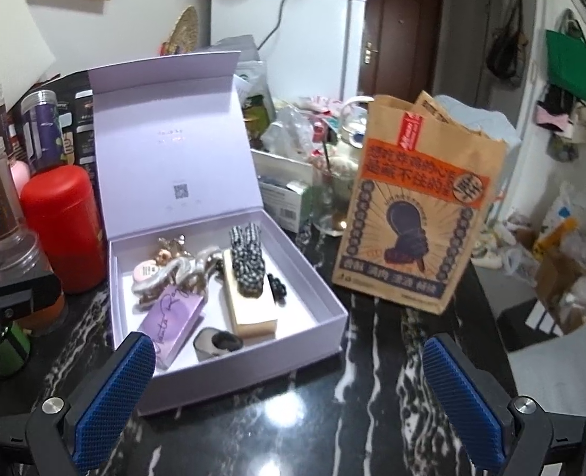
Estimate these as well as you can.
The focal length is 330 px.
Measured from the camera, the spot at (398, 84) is 134.6in away.
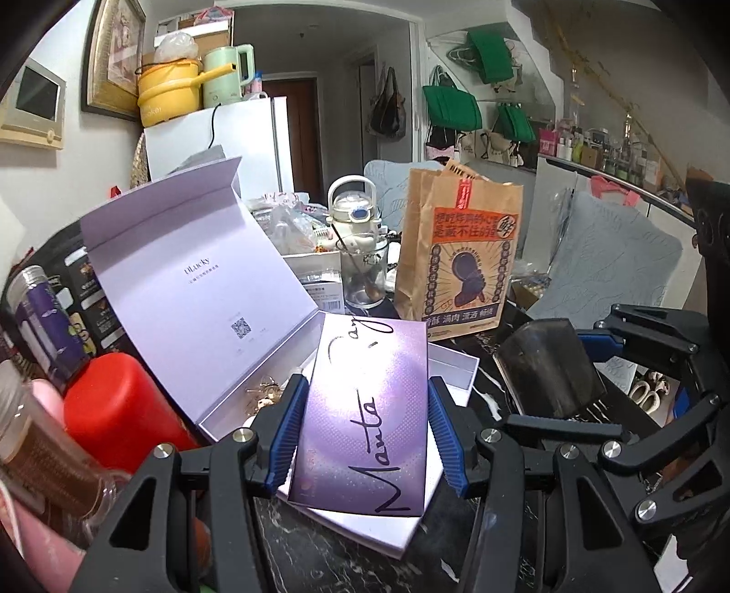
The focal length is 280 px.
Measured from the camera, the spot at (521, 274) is 60.1in away.
